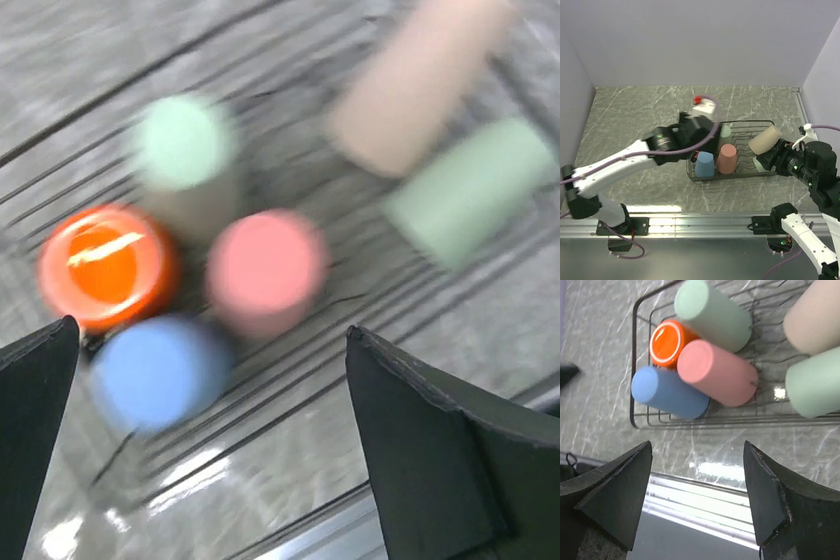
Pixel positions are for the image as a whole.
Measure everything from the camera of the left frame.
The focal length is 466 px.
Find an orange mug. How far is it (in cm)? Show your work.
Position in the image: (107, 267)
Opposite edges: (41, 292), (173, 242)
Apparent size = sqrt((173 - 41)**2 + (292 - 242)**2) = 141 px
Real size ~ 9.7 cm
Distance = focal length * real size / apparent size = 466 * 9.7 / 141 = 32.1 cm
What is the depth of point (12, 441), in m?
0.105
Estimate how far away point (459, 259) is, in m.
0.337
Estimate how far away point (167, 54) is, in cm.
45.3
